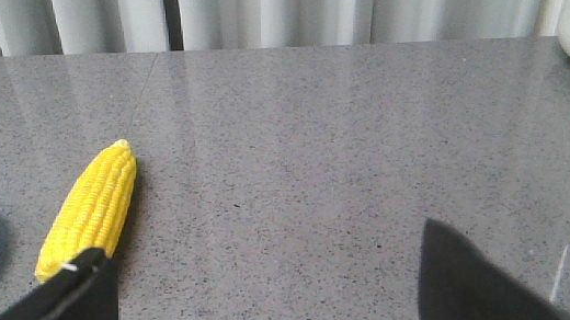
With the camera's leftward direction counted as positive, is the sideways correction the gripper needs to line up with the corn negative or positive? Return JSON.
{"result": "positive"}
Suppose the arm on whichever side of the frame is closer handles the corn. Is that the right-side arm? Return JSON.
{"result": "no"}
